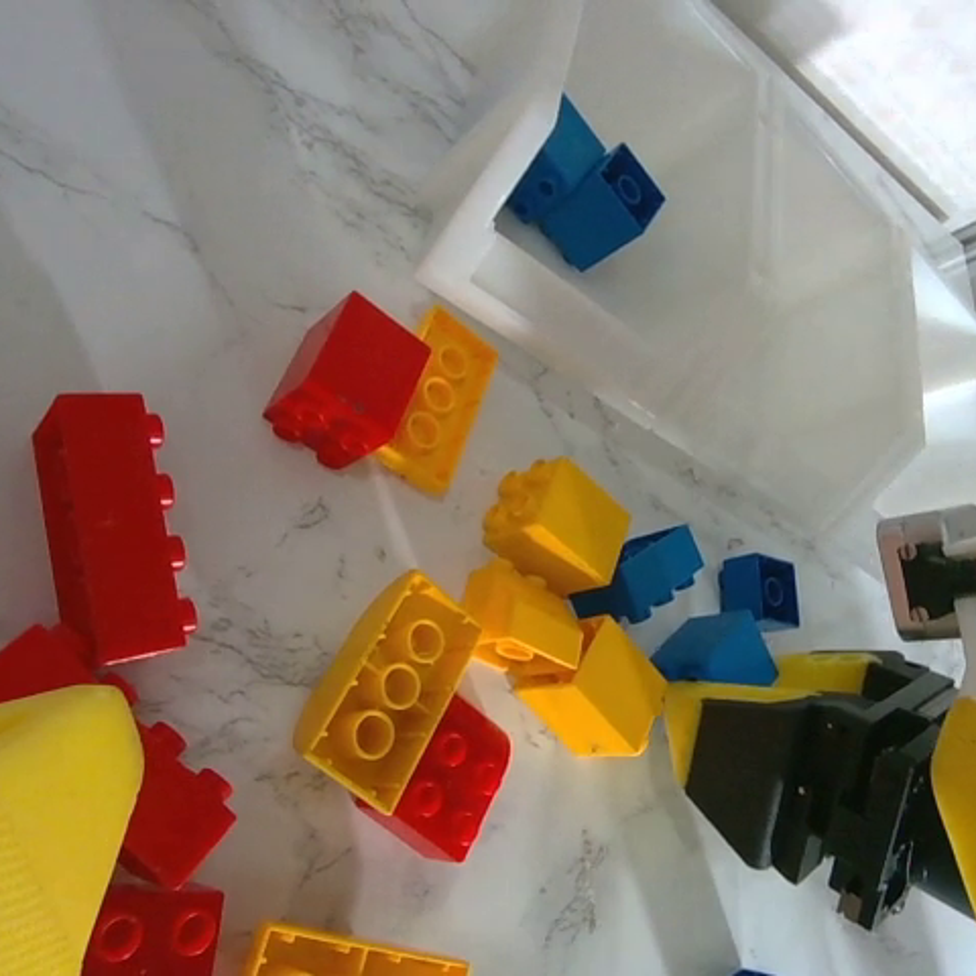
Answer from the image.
<question>What distance separates the blue brick at column 759, row 584 from the red lego at column 342, row 395? Reply in plain English.</question>
<answer>The distance is about 217 mm.</answer>
<question>width check, the red lego at column 342, row 395 vs 16 mm: is it wider
Reply YES or NO.</question>
<answer>YES</answer>
<question>Estimate how far from the lens the red lego at column 342, row 395 is. Reply in plain English.</question>
<answer>Its depth is about 232 mm.</answer>
<question>What's the camera depth reading for the yellow brick at column 556, row 523? Reply in plain English.</question>
<answer>Its depth is about 276 mm.</answer>
